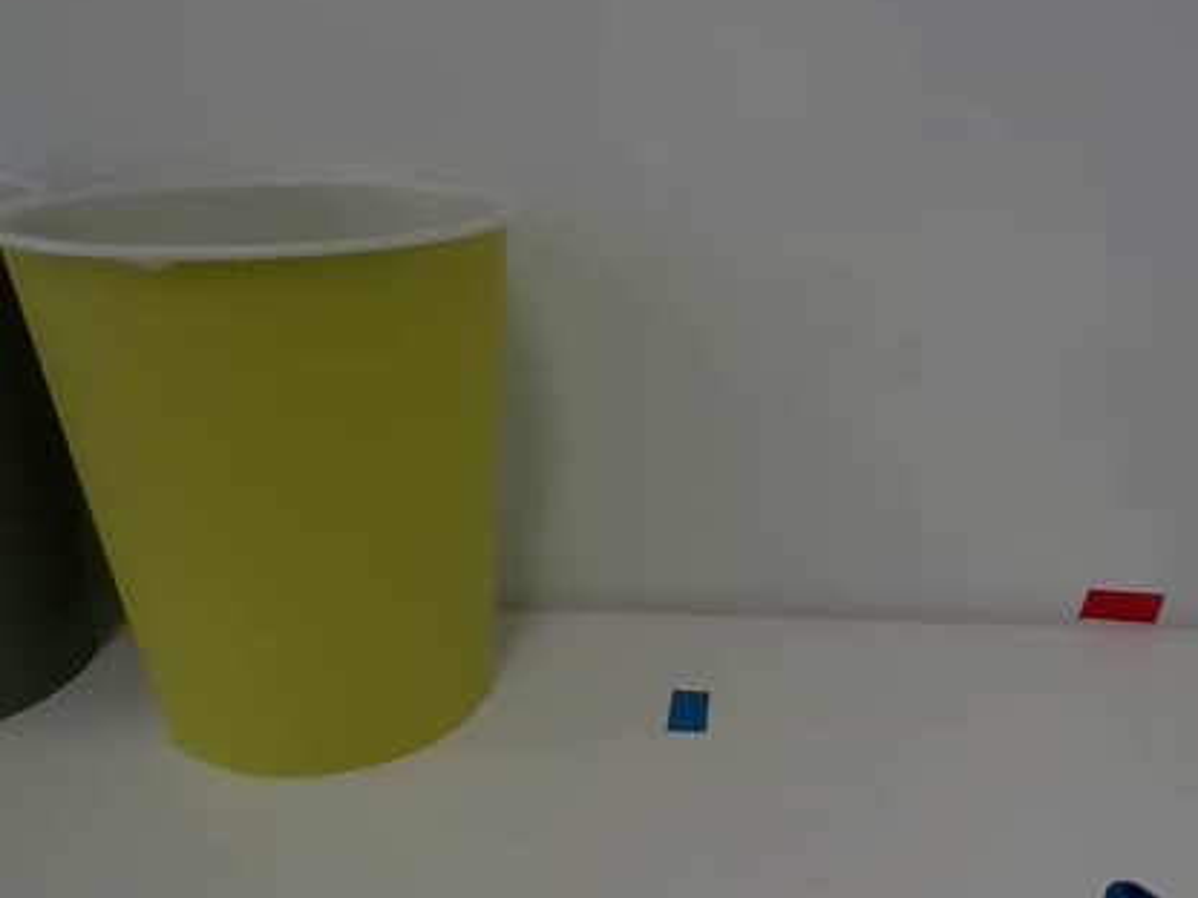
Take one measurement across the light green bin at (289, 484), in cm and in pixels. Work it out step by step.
Actual size: about 27.7 cm
Edge pixels: (254, 185), (254, 775)
Size in pixels = 775 - 185 = 590 px
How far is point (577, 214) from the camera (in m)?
0.539
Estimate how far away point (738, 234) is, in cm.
53.4
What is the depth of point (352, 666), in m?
0.478
